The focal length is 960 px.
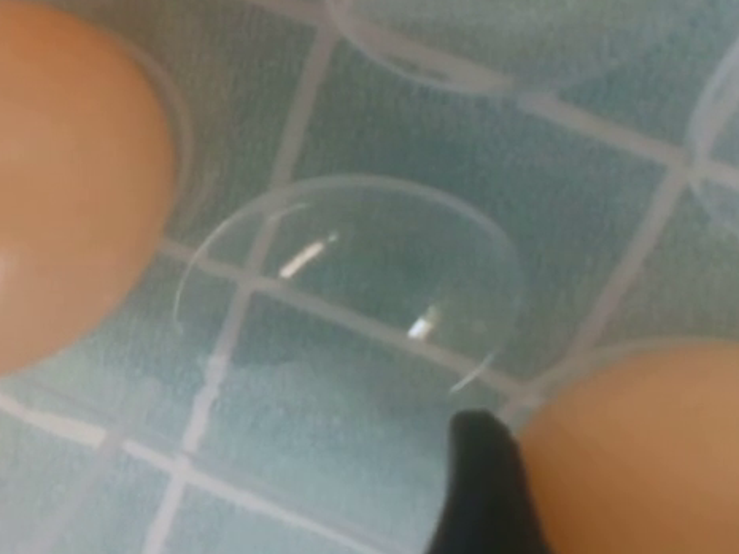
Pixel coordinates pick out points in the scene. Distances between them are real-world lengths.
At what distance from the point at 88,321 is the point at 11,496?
2.63 inches

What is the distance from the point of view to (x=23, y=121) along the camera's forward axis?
102 mm

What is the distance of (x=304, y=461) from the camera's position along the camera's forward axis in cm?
15.3

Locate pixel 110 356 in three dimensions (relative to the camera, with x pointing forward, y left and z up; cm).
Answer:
(15.1, 4.1, -1.3)

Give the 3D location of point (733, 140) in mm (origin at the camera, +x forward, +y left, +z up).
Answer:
(122, -45, 17)

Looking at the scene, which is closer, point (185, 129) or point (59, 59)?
point (59, 59)

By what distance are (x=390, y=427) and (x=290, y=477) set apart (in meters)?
0.02

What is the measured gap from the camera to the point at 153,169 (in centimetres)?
11.2

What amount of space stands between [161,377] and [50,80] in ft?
0.20

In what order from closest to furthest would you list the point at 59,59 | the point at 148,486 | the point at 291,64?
the point at 59,59
the point at 291,64
the point at 148,486

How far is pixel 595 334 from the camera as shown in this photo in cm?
13.5

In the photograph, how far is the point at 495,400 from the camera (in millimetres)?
142

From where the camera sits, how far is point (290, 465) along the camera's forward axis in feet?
0.51

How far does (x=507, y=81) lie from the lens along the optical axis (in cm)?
12.3

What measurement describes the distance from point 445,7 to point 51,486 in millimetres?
105

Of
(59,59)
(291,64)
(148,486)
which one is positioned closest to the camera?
(59,59)

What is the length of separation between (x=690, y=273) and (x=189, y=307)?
7.2 centimetres

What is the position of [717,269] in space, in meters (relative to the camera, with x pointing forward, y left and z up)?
(0.129, -0.046, 0.001)

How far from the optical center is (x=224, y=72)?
129mm

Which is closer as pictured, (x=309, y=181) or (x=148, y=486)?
(x=309, y=181)

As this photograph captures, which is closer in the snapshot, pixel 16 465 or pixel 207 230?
pixel 207 230

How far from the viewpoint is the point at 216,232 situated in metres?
0.14

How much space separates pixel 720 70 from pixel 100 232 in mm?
76
